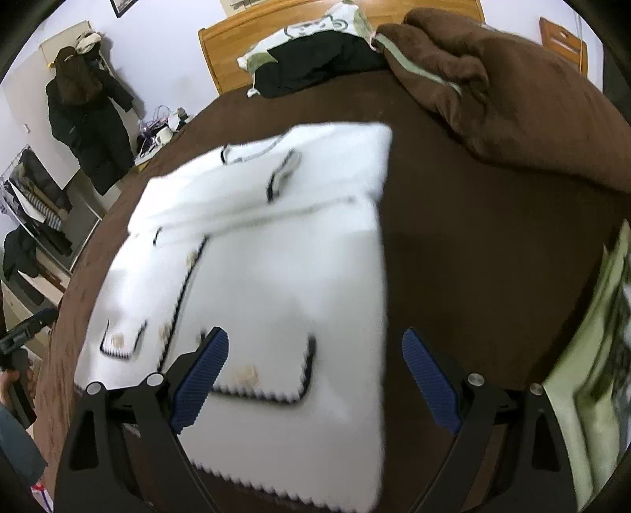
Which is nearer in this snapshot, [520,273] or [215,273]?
[520,273]

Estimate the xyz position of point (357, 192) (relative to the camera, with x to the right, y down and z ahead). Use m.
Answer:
(0.054, -0.090, 0.293)

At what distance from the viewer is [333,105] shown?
0.537 m

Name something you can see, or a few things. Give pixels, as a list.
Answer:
- dark coat (88, 118)

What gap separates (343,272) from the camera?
253mm

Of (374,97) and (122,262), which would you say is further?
(374,97)

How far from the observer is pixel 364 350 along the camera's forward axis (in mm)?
207

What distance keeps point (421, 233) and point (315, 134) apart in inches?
11.45

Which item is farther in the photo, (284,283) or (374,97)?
(374,97)

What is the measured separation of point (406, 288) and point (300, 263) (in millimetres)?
118

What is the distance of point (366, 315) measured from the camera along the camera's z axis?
223mm

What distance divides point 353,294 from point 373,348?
0.192 ft

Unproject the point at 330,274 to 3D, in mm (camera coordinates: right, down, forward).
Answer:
(18, 11, 255)

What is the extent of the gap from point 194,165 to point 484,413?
0.632 m

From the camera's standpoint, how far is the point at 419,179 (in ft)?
1.033

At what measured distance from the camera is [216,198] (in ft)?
1.164

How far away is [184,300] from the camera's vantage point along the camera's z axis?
0.283 m

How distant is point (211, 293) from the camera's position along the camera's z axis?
27.8 cm
